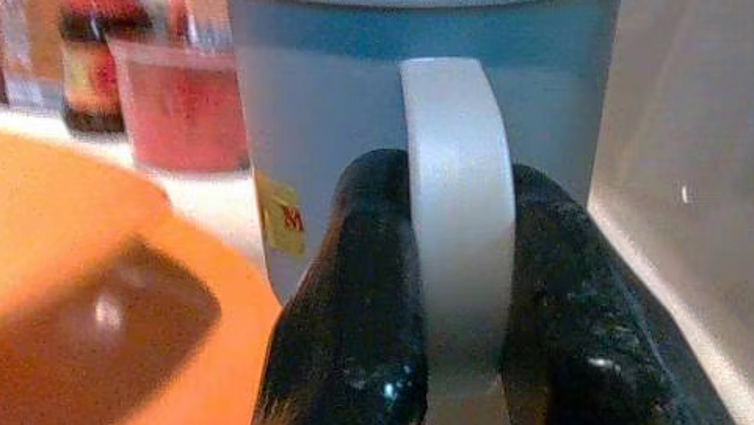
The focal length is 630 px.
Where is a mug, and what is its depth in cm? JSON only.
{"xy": [447, 41], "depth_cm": 9.6}
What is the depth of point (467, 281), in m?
0.071
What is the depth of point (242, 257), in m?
0.279
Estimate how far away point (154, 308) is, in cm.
24.3
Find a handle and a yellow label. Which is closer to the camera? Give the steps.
Handle: at (456, 140), depth: about 7.7 cm
Yellow label: at (282, 226), depth: about 14.1 cm
Depths: 7.7 < 14.1
Closer: handle
